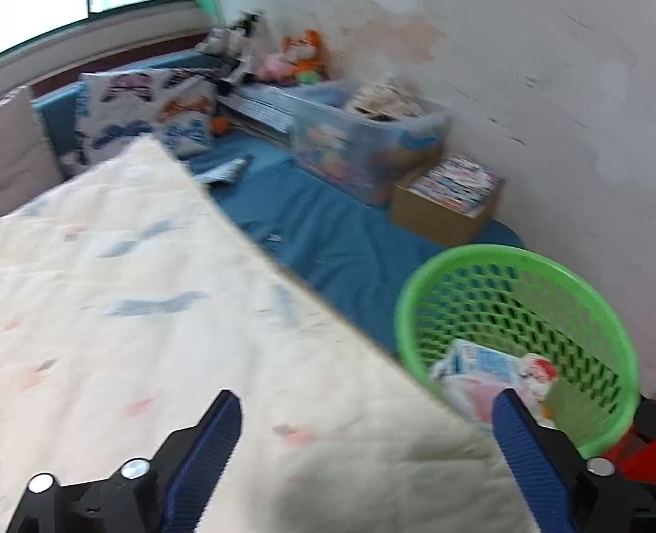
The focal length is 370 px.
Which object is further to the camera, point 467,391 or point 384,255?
point 384,255

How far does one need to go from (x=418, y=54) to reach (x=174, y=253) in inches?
37.98

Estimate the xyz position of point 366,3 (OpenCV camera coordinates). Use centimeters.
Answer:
(10.1, -87.8, 98.9)

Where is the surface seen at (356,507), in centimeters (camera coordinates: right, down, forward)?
(1.3, 13.1, 16.9)

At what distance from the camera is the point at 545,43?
0.646m

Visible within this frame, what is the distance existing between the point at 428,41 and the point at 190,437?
1123mm

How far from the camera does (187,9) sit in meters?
1.715

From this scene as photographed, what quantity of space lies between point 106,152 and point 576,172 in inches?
60.18

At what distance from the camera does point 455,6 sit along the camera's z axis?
774 mm

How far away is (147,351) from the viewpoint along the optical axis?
247 mm

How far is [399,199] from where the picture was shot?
0.861 m

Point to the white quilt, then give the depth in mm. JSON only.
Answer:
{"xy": [96, 338], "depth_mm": 252}

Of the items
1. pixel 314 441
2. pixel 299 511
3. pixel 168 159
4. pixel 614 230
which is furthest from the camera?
pixel 614 230

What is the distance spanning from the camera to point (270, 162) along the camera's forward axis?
3.878 feet

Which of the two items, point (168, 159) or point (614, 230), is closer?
point (168, 159)

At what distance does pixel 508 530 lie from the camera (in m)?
0.150

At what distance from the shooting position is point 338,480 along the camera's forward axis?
18.2 centimetres

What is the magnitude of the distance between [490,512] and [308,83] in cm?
137.0
